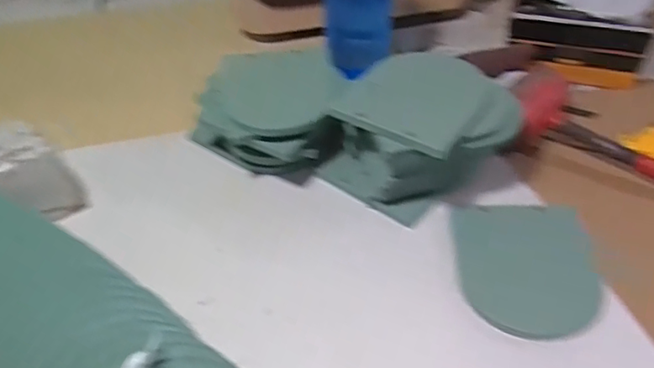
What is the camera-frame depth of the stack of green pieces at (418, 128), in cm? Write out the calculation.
Opposite edges: (337, 188), (478, 69)
Real size parallel to the image plane: about 22.8 cm
Apparent size = sqrt((478 - 337)^2 + (188 - 69)^2) = 185 px
Focal length: about 560 px
Depth = focal length * real size / apparent size = 560 * 22.8 / 185 = 69.0 cm
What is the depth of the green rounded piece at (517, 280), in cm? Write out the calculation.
Opposite edges: (458, 276), (600, 276)
Real size parallel to the image plane: about 15.5 cm
Apparent size = 600 - 458 = 142 px
Depth = focal length * real size / apparent size = 560 * 15.5 / 142 = 61.1 cm
